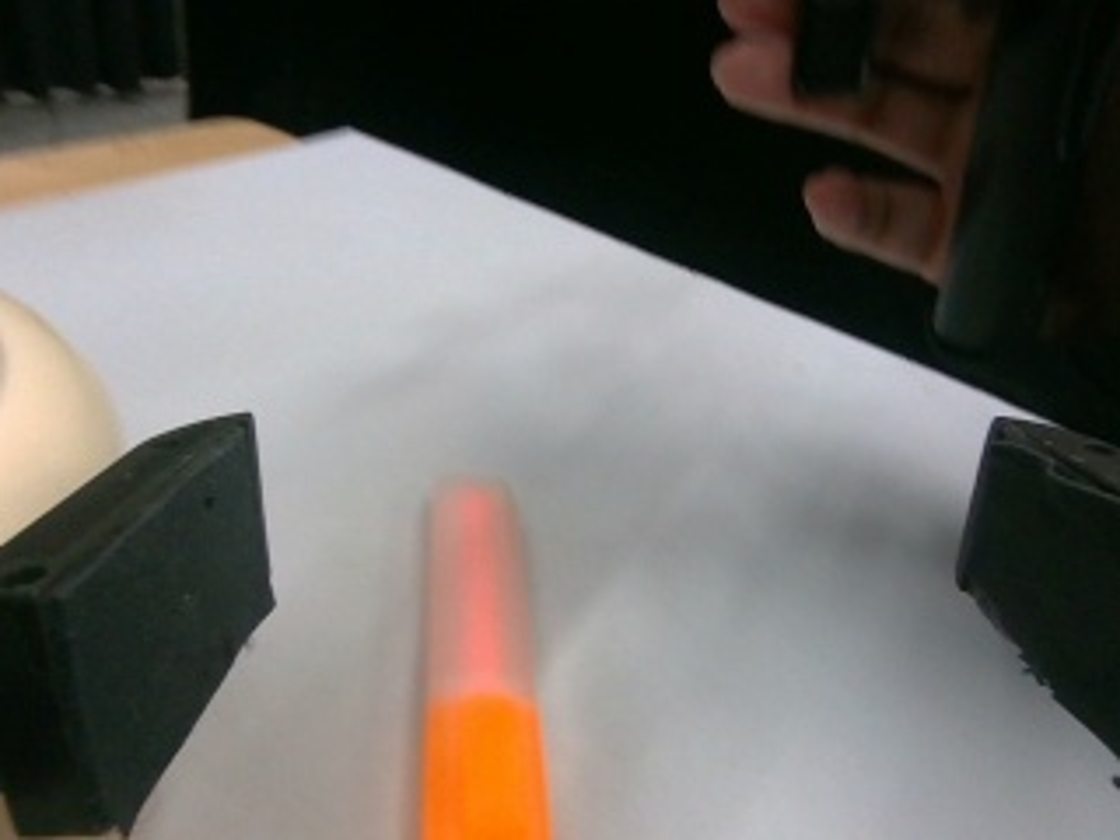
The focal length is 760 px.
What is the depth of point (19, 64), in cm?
196.6
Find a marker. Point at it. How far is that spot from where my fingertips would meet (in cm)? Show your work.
Where the fingertips would meet: at (607, 471), depth ≈ 11.4 cm
Marker: at (481, 698), depth ≈ 17.2 cm
Ahead = object depth - fingertip depth = 17.2 - 11.4 = 5.8 cm
Right of the fingertips ≈ -2.3 cm
Down from the fingertips ≈ 5.5 cm
Distance = sqrt(ahead^2 + right^2 + down^2) = sqrt(5.8^2 + (-2.3)^2 + 5.5^2) = 8.3 cm
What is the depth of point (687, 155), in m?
0.938
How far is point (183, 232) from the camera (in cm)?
34.9
